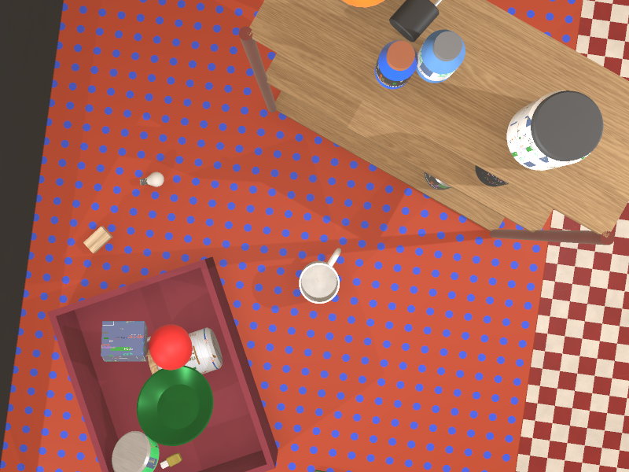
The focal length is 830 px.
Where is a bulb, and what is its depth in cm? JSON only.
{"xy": [152, 179], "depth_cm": 159.5}
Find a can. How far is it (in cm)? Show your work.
Position in the image: (135, 453)
Edges: (113, 451), (159, 451)
Size in the image = 159 - 113 = 46 px
Real size ≈ 8.6 cm
Depth = focal length × real size / size in the image = 830 × 8.6 / 46 = 155.2 cm
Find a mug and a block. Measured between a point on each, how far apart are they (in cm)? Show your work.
Mug: pixel (320, 280), depth ≈ 162.2 cm
Block: pixel (97, 239), depth ≈ 160.8 cm
Difference in the image plane ≈ 43.7 cm
Depth difference = 162.2 - 160.8 = 1.4 cm
Distance = √(difference in the image plane² + depth difference²) = √(43.7² + 1.4²) = 43.7 cm
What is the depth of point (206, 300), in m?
1.623
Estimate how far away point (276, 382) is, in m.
1.628
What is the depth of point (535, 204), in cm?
130.5
